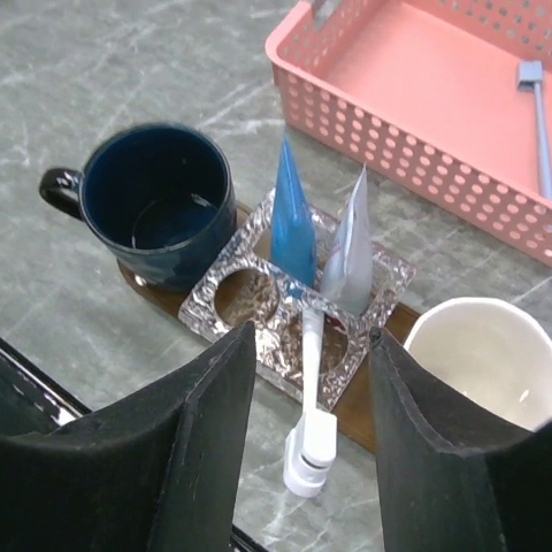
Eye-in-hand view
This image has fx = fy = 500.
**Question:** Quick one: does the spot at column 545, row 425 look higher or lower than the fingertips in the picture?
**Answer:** lower

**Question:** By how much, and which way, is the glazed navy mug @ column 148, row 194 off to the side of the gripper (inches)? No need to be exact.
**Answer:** 5 left

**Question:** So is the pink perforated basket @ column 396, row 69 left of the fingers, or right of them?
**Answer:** right

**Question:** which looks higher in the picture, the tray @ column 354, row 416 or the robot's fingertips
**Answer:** the robot's fingertips

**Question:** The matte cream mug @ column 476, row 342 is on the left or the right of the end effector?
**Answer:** right

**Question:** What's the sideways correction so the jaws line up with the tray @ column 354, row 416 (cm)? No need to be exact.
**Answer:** 2 right

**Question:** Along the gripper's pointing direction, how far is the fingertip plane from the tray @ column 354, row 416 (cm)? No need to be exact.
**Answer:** 6

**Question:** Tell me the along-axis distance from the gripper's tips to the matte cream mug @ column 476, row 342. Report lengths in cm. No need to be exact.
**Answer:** 6

